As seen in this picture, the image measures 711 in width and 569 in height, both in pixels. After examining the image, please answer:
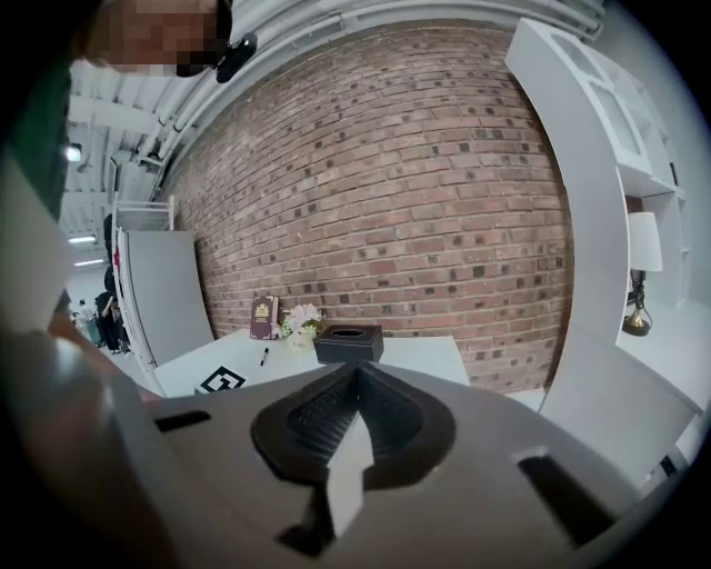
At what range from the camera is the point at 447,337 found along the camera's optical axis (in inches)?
22.21

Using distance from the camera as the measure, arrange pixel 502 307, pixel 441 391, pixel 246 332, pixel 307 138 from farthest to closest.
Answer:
pixel 246 332, pixel 307 138, pixel 502 307, pixel 441 391

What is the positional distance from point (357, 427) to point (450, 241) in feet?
2.005

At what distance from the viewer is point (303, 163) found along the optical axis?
0.667 m

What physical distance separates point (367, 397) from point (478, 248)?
24.81 inches

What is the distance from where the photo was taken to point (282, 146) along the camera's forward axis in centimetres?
68.4

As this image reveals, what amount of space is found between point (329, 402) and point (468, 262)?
24.96 inches

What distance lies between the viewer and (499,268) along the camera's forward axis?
0.506 m

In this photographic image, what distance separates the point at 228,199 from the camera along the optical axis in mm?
858

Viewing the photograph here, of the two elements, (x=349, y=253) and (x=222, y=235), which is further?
(x=222, y=235)

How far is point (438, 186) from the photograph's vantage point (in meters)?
0.528

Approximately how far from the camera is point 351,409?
0.311ft

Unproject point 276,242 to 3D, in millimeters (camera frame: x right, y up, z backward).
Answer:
(-411, 185, -781)

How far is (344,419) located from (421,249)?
587mm

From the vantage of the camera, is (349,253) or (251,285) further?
(251,285)

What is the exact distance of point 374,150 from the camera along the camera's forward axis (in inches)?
22.40

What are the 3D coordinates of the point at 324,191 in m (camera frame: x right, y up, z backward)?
(-0.142, 0.375, -0.660)

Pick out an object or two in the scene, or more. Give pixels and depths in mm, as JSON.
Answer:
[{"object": "table", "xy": [410, 353], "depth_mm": 516}]
